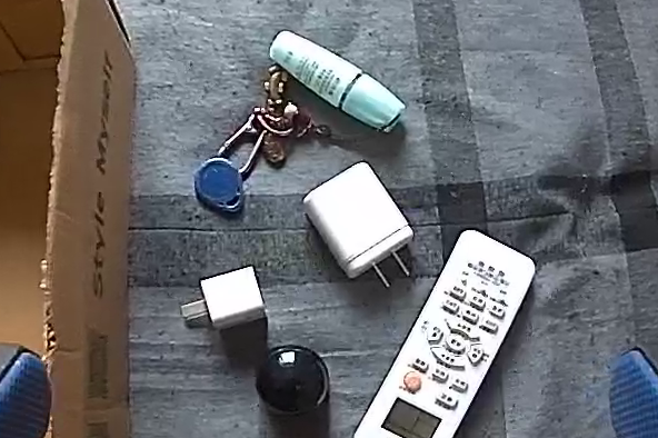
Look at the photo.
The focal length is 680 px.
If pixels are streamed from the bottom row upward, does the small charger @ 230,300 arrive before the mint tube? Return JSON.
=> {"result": "yes"}
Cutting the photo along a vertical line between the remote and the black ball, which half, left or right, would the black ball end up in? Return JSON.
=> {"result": "left"}
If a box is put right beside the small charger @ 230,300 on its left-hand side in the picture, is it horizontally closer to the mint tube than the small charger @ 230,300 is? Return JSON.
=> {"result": "no"}
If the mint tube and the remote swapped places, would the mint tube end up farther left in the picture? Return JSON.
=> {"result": "no"}
